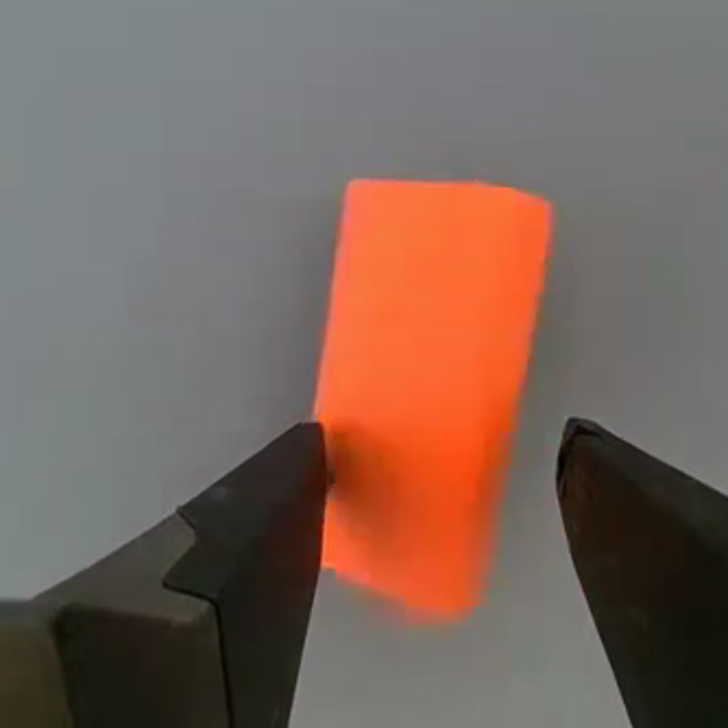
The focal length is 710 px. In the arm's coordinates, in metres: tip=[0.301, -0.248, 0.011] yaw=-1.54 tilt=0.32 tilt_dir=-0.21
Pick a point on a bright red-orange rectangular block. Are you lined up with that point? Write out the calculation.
Bright red-orange rectangular block: pixel (423, 391)
Where the gripper would land: (441, 466)
Gap right in the image ≈ -0.005 m
Gap up in the image ≈ 0.013 m
Image right, in the arm's axes = (cos(yaw), sin(yaw)) = (cos(-1.54), sin(-1.54)) = (0.031, -1.000)
Image up, in the arm's axes = (-sin(yaw), cos(yaw)) = (1.000, 0.031)
Move = gap right * image right + gap up * image up = -0.005 * (0.031, -1.000) + 0.013 * (1.000, 0.031) = (0.013, 0.005) m
New position = tip + move = (0.301, -0.248) + (0.013, 0.005) = (0.314, -0.243) m
Length of the move = sqrt(0.013^2 + 0.005^2) = 0.014 m
Lined up (within 0.02 m)? 0.014 < 0.02, so yes
